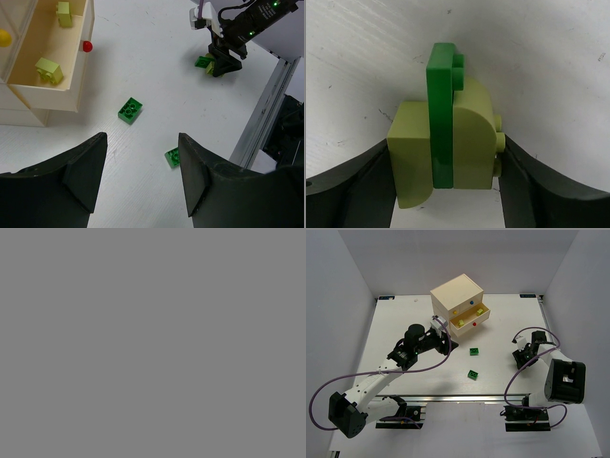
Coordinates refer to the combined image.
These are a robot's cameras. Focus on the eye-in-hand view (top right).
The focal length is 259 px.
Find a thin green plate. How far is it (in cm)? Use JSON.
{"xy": [442, 99], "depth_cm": 10.1}
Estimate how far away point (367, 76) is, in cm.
13.1
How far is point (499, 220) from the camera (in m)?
0.190
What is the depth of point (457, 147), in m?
0.114
